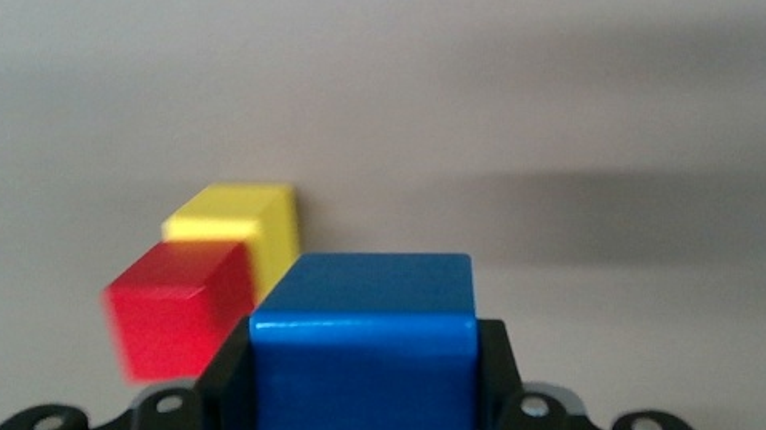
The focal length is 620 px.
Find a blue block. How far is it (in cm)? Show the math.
Location: (365, 339)
Edges: (258, 381), (474, 381)
Apparent span = 474 - 258 = 216 px
Actual span ≈ 4.7 cm
Depth = focal length * actual span / apparent span = 620 * 4.7 / 216 = 13.5 cm
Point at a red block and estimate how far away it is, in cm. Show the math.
Location: (179, 299)
Edges: (108, 317), (253, 300)
Apparent span = sqrt((253 - 108)^2 + (317 - 300)^2) = 146 px
Actual span ≈ 6.4 cm
Depth = focal length * actual span / apparent span = 620 * 6.4 / 146 = 27.2 cm
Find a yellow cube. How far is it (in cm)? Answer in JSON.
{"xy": [255, 213], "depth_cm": 31.7}
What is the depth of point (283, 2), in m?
0.318
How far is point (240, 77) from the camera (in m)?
0.334
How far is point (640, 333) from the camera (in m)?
0.341
